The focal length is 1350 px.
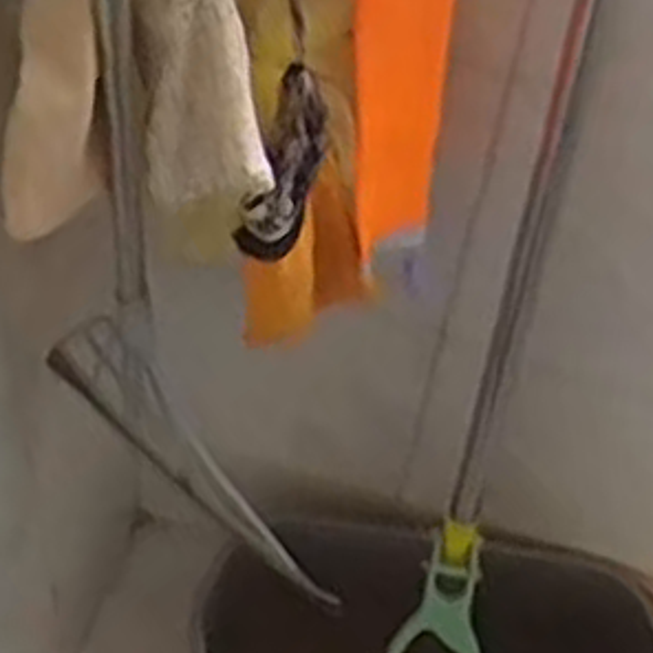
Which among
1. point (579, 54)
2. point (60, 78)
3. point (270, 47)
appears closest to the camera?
point (60, 78)

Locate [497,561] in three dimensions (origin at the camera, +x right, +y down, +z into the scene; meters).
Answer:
(0.167, 0.230, 1.322)

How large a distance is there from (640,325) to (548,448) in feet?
0.613

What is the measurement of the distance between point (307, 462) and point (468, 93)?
488 mm

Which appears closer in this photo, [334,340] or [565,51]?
[565,51]

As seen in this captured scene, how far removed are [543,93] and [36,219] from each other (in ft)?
1.197

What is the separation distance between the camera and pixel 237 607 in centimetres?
130.9

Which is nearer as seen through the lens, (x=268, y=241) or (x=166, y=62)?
(x=166, y=62)

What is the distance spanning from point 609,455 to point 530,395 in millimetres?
96

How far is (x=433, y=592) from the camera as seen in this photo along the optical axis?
1.125 metres

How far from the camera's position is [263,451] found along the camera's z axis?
1.327 meters

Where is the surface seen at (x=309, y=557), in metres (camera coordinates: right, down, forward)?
(-0.016, 0.220, 1.282)

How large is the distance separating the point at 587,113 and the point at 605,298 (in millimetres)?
187

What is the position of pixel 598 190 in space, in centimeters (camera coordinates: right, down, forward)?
(19.3, -9.6, 97.0)

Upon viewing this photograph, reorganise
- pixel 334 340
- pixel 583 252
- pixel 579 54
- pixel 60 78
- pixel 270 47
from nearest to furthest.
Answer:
1. pixel 60 78
2. pixel 270 47
3. pixel 579 54
4. pixel 583 252
5. pixel 334 340

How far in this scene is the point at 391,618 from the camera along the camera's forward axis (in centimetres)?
129.0

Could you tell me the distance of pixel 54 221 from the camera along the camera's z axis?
2.426 feet

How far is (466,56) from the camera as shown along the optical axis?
93.6 centimetres

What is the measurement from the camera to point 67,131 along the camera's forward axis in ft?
2.327

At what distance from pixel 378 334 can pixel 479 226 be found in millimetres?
176

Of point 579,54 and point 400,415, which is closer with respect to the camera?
point 579,54

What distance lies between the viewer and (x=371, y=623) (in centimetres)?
129.6

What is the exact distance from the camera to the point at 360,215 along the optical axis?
87.2 cm
